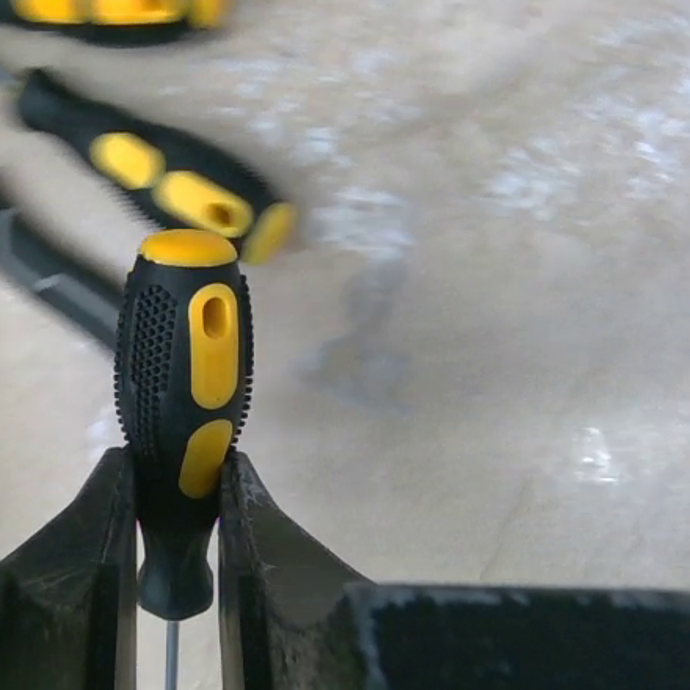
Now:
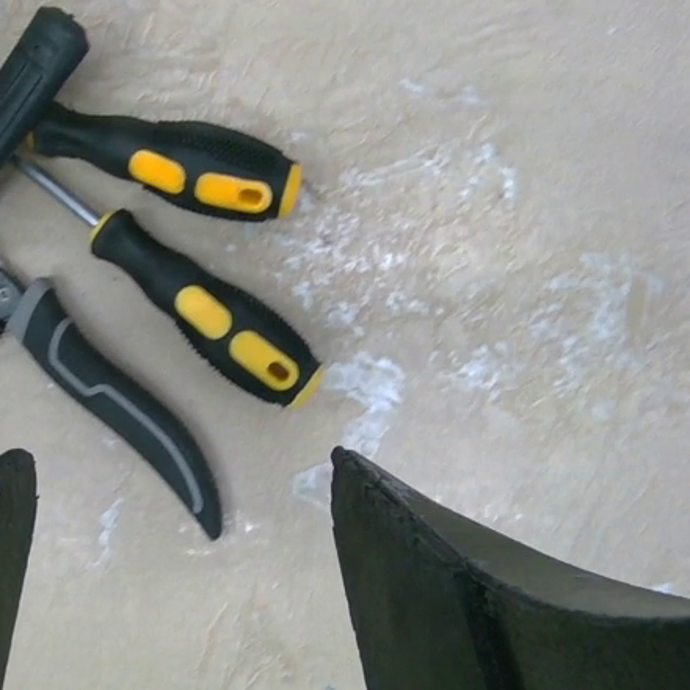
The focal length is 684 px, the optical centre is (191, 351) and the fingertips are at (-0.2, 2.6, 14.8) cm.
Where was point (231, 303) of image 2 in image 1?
[162, 144]
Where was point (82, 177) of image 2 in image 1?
[5, 46]
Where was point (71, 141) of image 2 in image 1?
out of view
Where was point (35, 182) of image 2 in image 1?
out of view
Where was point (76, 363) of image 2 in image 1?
[29, 256]
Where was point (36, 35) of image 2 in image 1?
out of view
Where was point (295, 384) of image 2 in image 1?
[249, 229]
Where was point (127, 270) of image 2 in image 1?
[62, 137]
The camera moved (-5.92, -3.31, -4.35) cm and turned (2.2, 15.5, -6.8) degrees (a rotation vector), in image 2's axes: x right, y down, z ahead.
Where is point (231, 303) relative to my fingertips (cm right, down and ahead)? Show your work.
Same point in image 1: (162, 144)
Lens distortion: small
With the camera's turn undone = (162, 144) rotated by (-2.2, -15.5, 6.8) degrees = (-4, 151)
Shift in x = -4 - 231 = -235 px
Pixels from centre = -4 - 191 = -195 px
Depth = (focal length * move right - pixels from centre * move ahead) / shift = (684 * (-5.92) - (-195) * (-4.35)) / (-235) = (-4049.28 - 848.25) / (-235) = -4897.53 / (-235) = 20.8 cm
Right of the camera = (x - centre x) * depth / focal length = (231 - 191) * 20.8 / 684 = 1.2 cm
Down from the camera = (y - centre y) * depth / focal length = (303 - 351) * 20.8 / 684 = -1.5 cm
From the fingertips = (right, down, depth) - fingertips = (1.2, -1.5, 20.8) - (-0.2, 2.6, 14.8) = (1.4, -4.1, 6.0) cm
Would the fingertips close on that exact spot? no
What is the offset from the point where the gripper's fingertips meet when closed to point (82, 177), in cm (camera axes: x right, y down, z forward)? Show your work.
Same point in image 1: (5, 46)
Lens distortion: small
With the camera's turn undone = (5, 46) rotated by (-2.2, -15.5, 6.8) degrees = (-167, 12)
Shift in x = -167 - 82 = -249 px
Pixels from centre = -167 - 191 = -358 px
Depth = (focal length * move right - pixels from centre * move ahead) / shift = (684 * (-5.92) - (-358) * (-4.35)) / (-249) = (-4049.28 - 1557.3) / (-249) = -5606.58 / (-249) = 22.5 cm
Right of the camera = (x - centre x) * depth / focal length = (82 - 191) * 22.5 / 684 = -3.6 cm
Down from the camera = (y - centre y) * depth / focal length = (177 - 351) * 22.5 / 684 = -5.7 cm
From the fingertips = (right, down, depth) - fingertips = (-3.6, -5.7, 22.5) - (-0.2, 2.6, 14.8) = (-3.4, -8.3, 7.7) cm
Would the fingertips close on that exact spot? no
